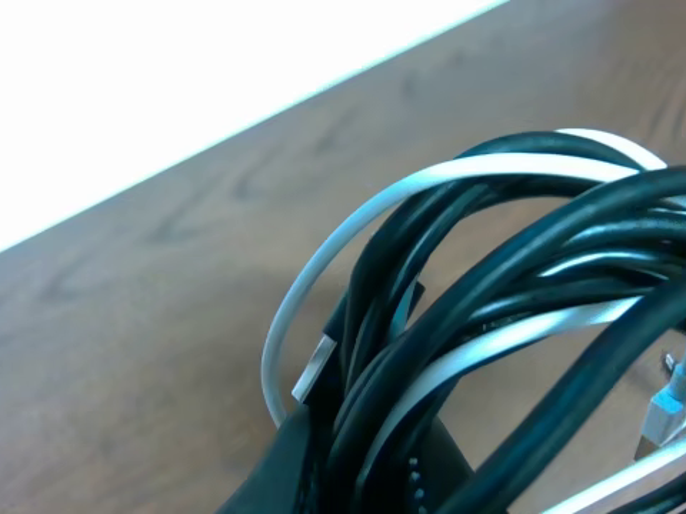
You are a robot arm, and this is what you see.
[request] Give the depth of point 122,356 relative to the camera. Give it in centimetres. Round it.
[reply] 40 cm.
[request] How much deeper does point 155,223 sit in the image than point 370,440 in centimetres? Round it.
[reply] 42 cm.
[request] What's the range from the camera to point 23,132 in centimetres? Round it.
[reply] 45 cm.
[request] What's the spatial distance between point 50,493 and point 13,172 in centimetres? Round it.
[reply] 30 cm.
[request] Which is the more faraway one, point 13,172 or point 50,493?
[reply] Point 13,172.
